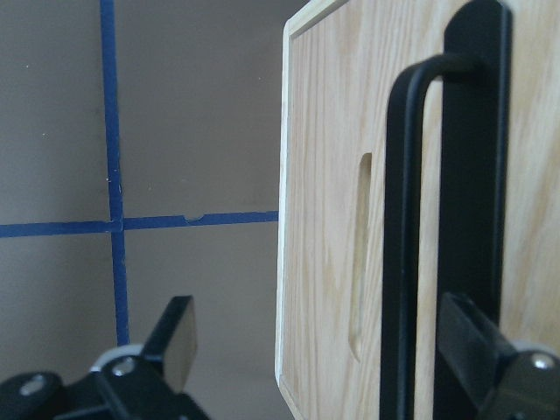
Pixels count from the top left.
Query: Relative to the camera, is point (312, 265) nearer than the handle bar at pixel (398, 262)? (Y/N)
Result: N.
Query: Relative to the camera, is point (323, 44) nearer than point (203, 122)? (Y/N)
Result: Y.
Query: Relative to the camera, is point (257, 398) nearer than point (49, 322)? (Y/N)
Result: N.
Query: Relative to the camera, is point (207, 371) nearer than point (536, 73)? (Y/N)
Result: N.
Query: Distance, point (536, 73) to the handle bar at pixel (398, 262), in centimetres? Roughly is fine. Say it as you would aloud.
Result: Eight centimetres.
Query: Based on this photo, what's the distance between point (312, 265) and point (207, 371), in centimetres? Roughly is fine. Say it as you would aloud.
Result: Sixteen centimetres.
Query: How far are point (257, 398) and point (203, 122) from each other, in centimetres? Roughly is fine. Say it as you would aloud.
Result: Twenty-six centimetres.
